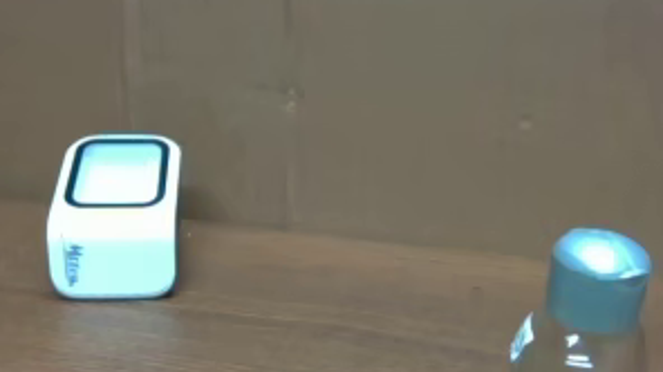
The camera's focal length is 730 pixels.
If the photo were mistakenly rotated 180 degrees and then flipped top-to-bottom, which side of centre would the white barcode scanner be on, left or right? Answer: Right.
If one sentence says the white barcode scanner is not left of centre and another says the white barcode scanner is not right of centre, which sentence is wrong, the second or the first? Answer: The first.
